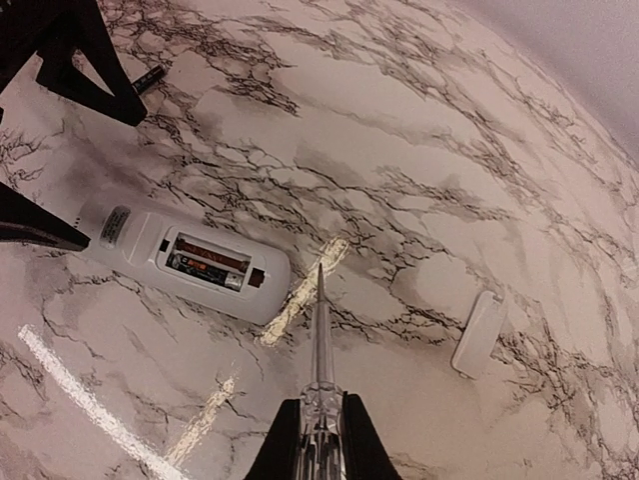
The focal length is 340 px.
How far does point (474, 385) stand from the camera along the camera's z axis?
0.203 m

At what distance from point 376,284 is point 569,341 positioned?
0.186 metres

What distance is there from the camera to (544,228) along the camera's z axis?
0.849ft

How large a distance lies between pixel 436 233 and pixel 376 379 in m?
0.111

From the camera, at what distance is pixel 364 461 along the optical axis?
0.061 meters

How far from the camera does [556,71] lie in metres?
0.362

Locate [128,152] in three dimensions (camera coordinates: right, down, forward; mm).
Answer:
(-133, -62, 221)

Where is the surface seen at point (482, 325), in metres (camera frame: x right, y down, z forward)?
(0.118, 0.060, 0.213)

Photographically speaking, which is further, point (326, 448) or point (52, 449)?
point (52, 449)

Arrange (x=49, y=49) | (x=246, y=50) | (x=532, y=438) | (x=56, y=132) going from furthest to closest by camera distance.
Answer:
(x=246, y=50) > (x=56, y=132) > (x=532, y=438) > (x=49, y=49)

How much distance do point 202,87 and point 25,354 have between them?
0.237 m

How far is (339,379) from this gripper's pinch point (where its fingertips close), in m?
0.106

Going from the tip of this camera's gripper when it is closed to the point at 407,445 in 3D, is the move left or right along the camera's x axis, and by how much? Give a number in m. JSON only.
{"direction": "right", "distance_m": 0.058}

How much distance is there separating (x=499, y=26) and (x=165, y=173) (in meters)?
0.468

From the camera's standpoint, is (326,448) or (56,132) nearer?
(326,448)

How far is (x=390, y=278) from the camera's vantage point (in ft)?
0.722

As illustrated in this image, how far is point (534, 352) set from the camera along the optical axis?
218mm

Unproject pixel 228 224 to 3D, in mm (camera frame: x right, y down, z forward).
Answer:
(-53, -8, 215)

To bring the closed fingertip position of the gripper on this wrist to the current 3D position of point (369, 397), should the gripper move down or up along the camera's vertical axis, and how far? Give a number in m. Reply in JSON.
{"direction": "down", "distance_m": 0.045}

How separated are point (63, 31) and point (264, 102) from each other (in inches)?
6.26

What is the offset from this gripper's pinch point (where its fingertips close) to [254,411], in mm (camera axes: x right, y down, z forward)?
(-35, 49, 86)

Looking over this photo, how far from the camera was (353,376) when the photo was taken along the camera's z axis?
0.640ft

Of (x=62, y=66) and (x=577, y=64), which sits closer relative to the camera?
(x=62, y=66)

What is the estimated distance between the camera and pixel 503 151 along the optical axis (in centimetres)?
28.0

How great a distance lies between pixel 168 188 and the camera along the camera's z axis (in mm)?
217

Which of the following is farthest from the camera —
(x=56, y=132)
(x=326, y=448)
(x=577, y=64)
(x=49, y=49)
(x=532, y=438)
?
(x=577, y=64)

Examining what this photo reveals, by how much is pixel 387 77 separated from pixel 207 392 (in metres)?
0.288
